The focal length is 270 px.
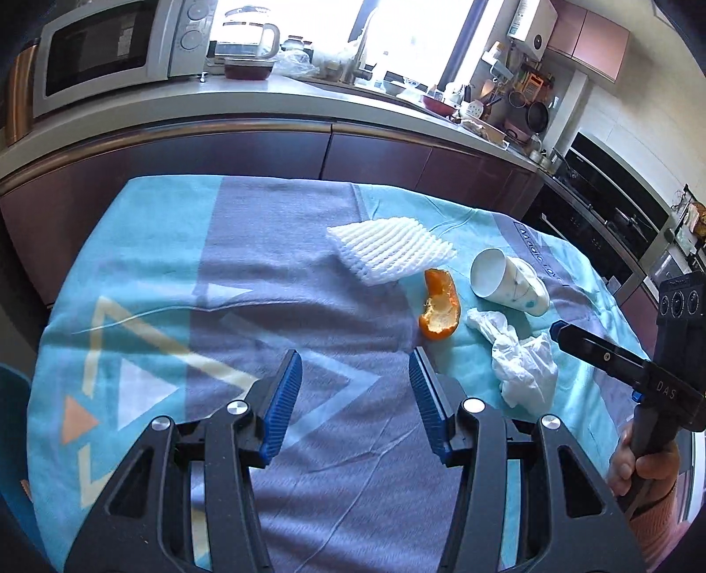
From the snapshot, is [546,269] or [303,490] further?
[546,269]

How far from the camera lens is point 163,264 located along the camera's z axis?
0.557ft

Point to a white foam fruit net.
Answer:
[391,253]

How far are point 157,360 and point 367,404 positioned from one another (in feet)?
0.43

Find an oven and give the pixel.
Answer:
(618,198)

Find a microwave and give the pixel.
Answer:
(102, 48)

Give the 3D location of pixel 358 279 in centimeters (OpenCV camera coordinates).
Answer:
(0.2, -0.5, 22.3)

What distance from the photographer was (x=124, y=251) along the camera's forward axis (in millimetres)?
162

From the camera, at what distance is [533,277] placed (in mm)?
257

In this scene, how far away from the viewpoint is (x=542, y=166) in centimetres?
139.8

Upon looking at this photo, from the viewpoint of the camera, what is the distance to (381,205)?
0.32m

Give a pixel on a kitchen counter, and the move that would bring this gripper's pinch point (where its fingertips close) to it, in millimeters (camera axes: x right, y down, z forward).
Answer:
(308, 110), offset (-85, -356, 288)

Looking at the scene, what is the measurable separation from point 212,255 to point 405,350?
16.4cm

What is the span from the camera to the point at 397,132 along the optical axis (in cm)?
57.3

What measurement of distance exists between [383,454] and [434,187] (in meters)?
0.84

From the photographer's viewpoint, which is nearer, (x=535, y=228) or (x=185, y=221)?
(x=185, y=221)

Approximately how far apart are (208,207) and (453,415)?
261 millimetres

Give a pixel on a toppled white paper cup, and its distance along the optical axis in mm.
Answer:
[507, 282], 229 mm

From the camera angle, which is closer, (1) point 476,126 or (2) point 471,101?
(1) point 476,126

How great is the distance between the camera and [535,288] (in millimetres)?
241

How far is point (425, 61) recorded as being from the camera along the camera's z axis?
1.10 metres

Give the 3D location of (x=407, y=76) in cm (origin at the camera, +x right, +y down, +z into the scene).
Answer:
(28.1, -113.1, 112.7)

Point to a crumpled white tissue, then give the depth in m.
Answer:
[522,361], 0.180 m
